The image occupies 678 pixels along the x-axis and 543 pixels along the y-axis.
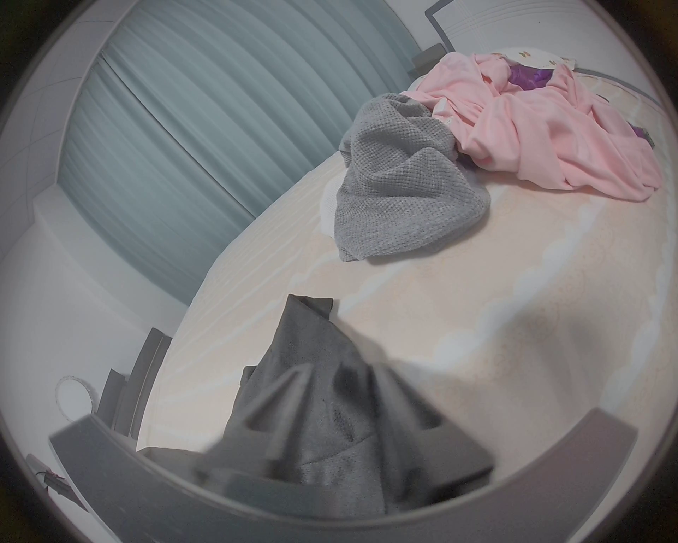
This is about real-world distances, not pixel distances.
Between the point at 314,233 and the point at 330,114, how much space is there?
1141 mm

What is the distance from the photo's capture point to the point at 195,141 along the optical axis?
0.901 m

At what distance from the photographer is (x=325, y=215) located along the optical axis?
0.727 feet

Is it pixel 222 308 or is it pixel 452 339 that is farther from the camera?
pixel 222 308

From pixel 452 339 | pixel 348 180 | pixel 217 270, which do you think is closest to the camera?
pixel 452 339

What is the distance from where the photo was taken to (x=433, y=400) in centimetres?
7.4

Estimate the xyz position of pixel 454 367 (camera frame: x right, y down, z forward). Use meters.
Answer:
(0.060, 0.050, 0.078)

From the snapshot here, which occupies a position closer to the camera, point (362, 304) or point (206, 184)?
point (362, 304)

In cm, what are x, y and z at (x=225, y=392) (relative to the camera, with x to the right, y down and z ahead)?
(-13.8, 14.9, 17.6)

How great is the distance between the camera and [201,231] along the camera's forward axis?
1.362 meters

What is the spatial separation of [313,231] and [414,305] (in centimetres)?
22.4

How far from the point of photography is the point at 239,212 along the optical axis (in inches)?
50.97

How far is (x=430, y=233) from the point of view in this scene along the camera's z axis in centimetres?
11.2

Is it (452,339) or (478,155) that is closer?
(452,339)

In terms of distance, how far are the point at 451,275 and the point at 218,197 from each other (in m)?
1.585

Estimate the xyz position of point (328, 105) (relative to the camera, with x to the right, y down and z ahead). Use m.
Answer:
(-0.061, -1.040, 0.903)

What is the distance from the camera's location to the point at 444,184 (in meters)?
0.113

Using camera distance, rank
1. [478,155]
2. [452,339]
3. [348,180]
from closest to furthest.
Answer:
[452,339] < [478,155] < [348,180]

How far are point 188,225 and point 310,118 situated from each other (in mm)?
1326

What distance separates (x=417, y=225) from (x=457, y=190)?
0.038 m

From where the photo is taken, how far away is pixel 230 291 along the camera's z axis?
16.06 inches

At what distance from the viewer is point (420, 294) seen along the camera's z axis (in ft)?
0.384

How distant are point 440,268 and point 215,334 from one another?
38.4 centimetres
